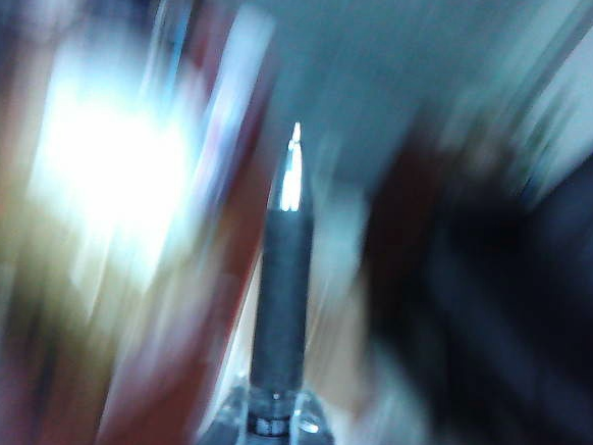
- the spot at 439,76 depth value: 6ft.
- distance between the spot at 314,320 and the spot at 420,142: 4ft.
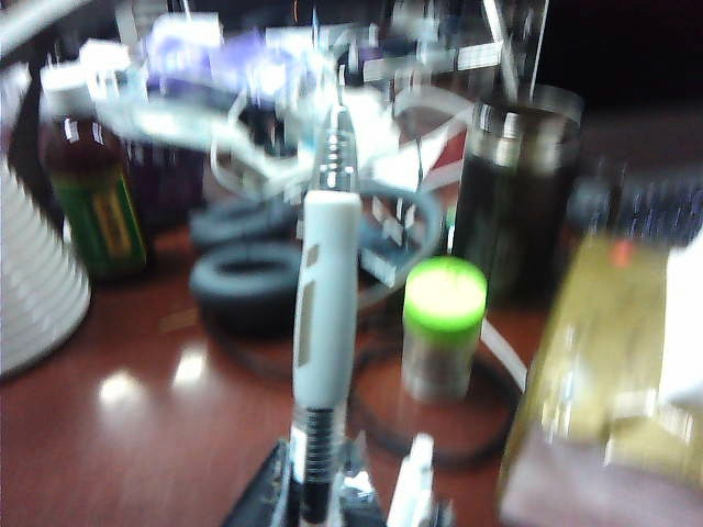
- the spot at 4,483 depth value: 1ft.
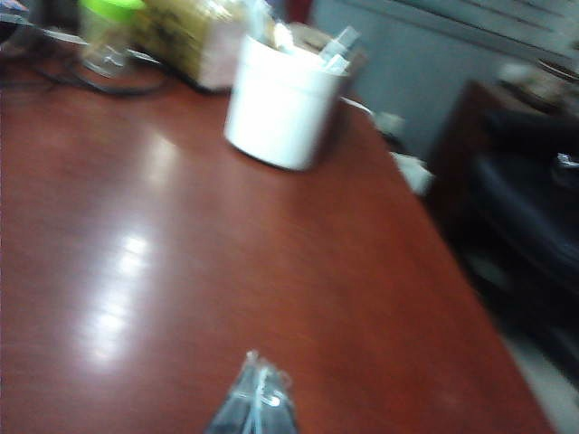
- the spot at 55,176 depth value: 1ft.
